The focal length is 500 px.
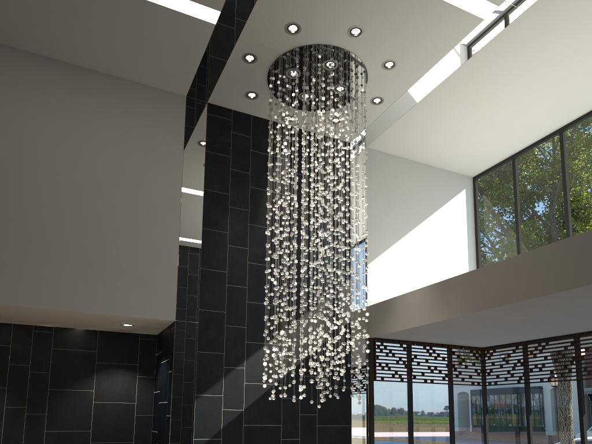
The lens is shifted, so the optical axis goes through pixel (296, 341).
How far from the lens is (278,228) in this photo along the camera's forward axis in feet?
21.6

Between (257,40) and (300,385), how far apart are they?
4.05 metres

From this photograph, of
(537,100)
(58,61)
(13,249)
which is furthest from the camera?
(537,100)

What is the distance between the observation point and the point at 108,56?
611 centimetres

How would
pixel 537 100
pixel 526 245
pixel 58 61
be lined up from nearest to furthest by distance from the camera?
1. pixel 58 61
2. pixel 537 100
3. pixel 526 245

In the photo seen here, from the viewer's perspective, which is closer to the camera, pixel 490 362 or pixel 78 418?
pixel 78 418

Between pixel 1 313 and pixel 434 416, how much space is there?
20.7 ft

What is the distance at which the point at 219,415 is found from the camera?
6.48 m

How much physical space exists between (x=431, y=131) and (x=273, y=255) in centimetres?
339

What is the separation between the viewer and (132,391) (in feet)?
23.9

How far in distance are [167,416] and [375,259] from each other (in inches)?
156

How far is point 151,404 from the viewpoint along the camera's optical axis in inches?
291

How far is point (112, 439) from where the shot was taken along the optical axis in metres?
7.09

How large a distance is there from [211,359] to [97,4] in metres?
4.15

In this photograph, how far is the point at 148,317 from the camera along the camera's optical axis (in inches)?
246

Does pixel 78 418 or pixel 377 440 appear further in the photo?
pixel 377 440

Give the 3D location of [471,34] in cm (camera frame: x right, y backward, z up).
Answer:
(200, -568, 350)

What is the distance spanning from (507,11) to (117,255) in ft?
17.0

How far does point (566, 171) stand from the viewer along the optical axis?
7.36 metres

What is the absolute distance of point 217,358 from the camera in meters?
6.57

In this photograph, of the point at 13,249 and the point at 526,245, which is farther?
the point at 526,245

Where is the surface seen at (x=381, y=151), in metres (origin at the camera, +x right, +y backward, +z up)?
(1.41, -8.21, 3.14)

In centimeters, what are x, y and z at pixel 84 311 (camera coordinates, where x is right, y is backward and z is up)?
(-252, -594, 36)
